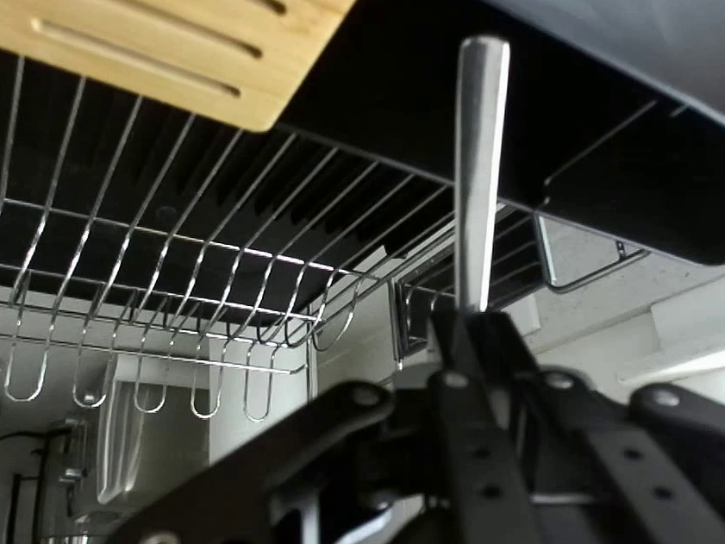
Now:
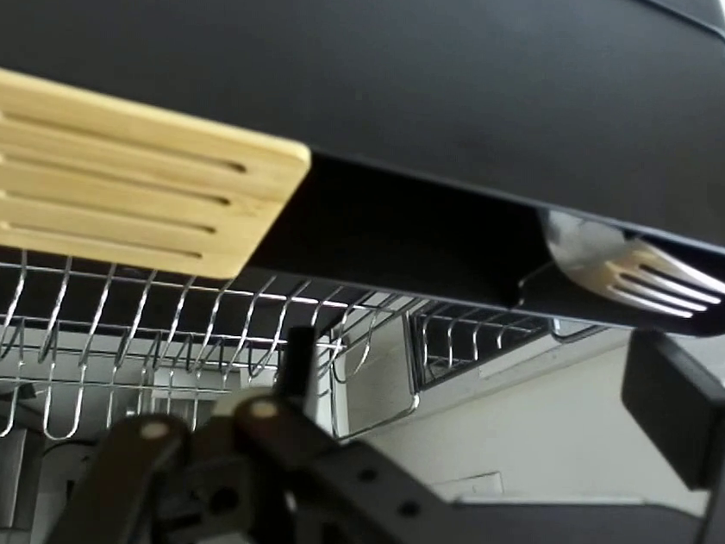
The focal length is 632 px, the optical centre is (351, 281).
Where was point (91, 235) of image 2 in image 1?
[127, 49]
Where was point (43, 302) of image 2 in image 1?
[16, 244]
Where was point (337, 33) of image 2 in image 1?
out of view
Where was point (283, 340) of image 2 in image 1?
[262, 307]
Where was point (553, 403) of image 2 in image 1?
hidden
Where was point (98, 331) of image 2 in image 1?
[69, 289]
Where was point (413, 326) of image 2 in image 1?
[398, 293]
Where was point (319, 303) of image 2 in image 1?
[305, 264]
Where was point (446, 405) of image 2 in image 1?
hidden
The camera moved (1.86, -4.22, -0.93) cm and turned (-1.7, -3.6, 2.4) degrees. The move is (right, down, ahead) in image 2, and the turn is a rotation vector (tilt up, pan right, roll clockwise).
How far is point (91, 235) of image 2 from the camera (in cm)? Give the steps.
In image 1: (127, 49)
Lens distortion: small
Without the rotation = (127, 49) rotated by (1.7, 3.6, -2.4) degrees = (159, 41)
Disparity in y = 41 - 235 = -194 px
Pixels from centre = 41 - 281 = -240 px
Depth = (focal length · move down - pixels from centre · move ahead) / disparity = (632 · (-4.22) - (-240) · (-0.93)) / (-194) = (-2667.04 - 223.2) / (-194) = -2890.24 / (-194) = 14.9 cm
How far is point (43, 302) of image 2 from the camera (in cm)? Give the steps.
In image 1: (16, 244)
Lens distortion: small
Without the rotation = (16, 244) rotated by (1.7, 3.6, -2.4) degrees = (63, 239)
Disparity in y = 239 - 302 = -63 px
Pixels from centre = 239 - 281 = -42 px
Depth = (focal length · move down - pixels from centre · move ahead) / disparity = (632 · (-4.22) - (-42) · (-0.93)) / (-63) = (-2667.04 - 39.06) / (-63) = -2706.1 / (-63) = 43.0 cm
